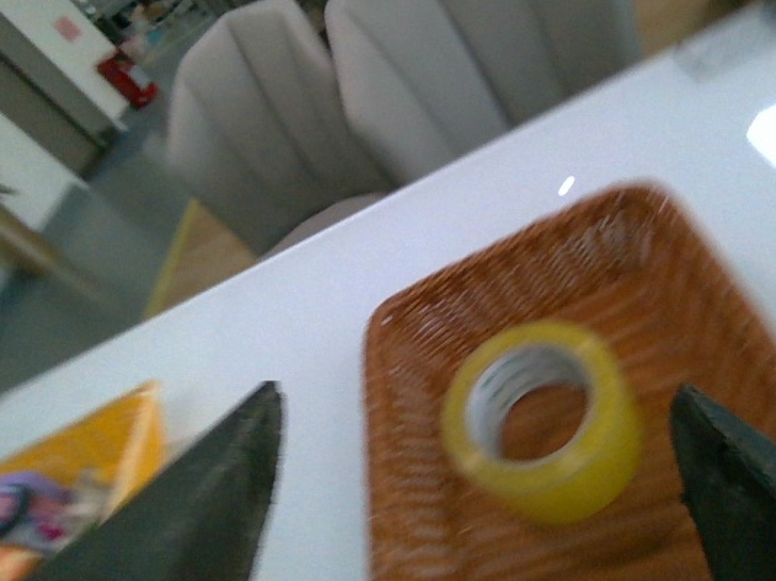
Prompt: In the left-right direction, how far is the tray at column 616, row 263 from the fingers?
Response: 13.3 cm right

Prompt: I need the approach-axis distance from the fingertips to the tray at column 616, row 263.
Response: ~30.3 cm

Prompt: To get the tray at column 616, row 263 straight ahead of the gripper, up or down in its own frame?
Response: down

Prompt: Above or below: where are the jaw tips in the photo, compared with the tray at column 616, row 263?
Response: below

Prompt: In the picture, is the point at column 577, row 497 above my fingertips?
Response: no

